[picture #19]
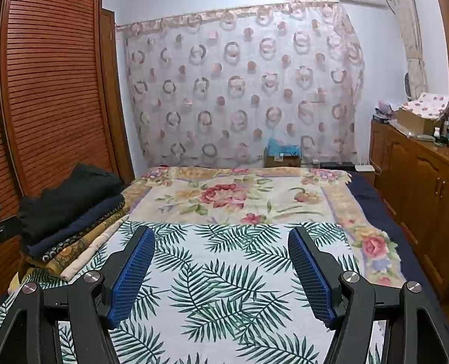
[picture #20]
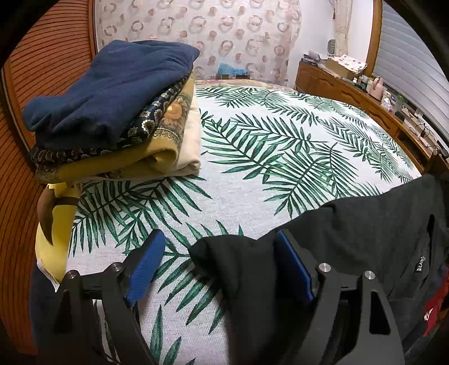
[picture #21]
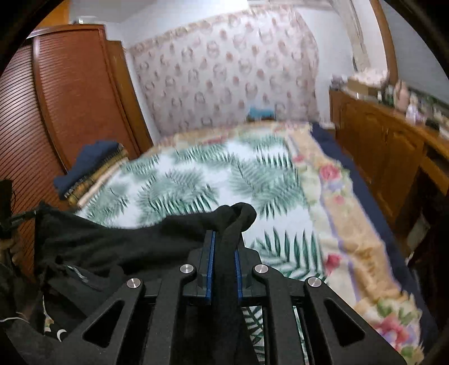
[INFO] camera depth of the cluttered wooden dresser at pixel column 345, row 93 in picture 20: 1.065 m.
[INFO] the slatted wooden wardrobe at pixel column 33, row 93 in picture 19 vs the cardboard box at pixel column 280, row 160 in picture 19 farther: The cardboard box.
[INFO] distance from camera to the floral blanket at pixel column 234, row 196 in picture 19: 1.229 m.
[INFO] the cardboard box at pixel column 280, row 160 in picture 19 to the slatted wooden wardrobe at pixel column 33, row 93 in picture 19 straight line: 1.712 m.
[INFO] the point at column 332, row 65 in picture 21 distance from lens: 1.291 m.
